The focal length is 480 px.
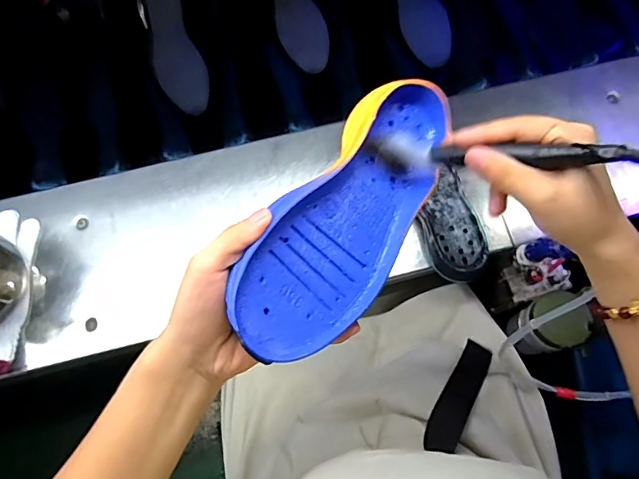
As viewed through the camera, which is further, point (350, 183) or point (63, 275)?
point (63, 275)

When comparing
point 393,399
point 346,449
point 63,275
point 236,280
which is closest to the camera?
point 236,280

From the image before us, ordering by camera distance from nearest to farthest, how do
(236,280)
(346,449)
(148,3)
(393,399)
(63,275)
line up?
(236,280) → (346,449) → (393,399) → (63,275) → (148,3)

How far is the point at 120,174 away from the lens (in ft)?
2.123

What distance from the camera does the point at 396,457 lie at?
1.073ft

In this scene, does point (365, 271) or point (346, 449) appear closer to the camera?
point (365, 271)

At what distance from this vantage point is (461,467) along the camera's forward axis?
0.303 metres

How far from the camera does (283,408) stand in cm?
55.1

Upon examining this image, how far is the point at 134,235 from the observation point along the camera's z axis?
62.6 cm

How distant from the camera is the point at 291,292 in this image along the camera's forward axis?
30.6 cm

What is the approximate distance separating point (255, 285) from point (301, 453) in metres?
0.234

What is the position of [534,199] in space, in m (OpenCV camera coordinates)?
(0.130, -0.024, 0.284)

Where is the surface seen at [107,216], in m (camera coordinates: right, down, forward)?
(-0.278, -0.031, 0.628)

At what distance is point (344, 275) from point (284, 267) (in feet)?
0.150

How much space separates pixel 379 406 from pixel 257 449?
15.1cm

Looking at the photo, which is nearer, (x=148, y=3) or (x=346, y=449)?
(x=346, y=449)

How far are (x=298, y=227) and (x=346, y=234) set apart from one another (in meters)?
0.039

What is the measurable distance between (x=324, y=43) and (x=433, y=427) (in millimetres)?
569

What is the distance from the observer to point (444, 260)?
0.578 metres

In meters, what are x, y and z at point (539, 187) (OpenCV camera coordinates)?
(0.132, -0.031, 0.282)

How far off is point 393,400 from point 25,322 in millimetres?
447

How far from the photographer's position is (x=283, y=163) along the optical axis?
0.647 m

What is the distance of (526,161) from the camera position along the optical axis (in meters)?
0.292
